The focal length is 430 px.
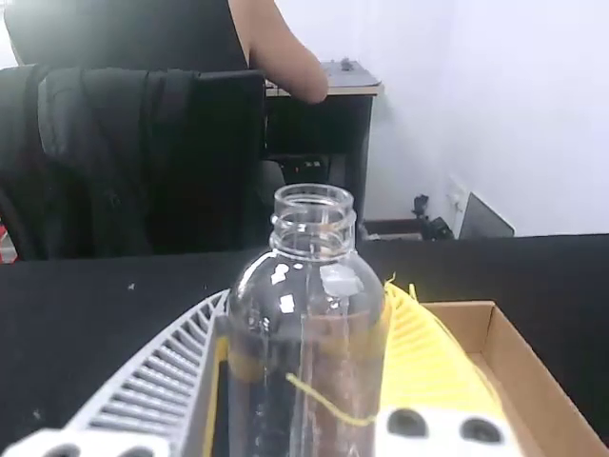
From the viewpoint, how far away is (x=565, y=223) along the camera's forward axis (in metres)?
1.065

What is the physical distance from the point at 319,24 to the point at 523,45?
86.8cm

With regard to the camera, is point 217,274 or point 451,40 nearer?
point 217,274

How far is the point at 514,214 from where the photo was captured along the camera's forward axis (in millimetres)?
1275

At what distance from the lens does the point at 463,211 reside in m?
1.580

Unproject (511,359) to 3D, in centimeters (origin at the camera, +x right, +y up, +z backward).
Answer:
(16.4, -10.2, -32.6)

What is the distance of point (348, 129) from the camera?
170.1 cm

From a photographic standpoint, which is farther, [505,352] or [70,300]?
[70,300]

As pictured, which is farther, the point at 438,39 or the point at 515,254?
the point at 438,39

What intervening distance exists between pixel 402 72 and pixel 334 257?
1688 millimetres

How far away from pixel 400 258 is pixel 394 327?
44.4 centimetres

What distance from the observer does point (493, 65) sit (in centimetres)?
128.9

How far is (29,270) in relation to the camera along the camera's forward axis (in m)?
0.520

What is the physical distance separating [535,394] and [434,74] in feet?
4.859

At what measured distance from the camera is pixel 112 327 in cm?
42.3

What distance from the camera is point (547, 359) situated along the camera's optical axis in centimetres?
38.2

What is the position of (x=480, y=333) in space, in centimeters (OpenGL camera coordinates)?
(15.3, -9.1, -35.6)

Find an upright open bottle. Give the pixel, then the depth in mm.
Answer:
[306, 372], 104 mm
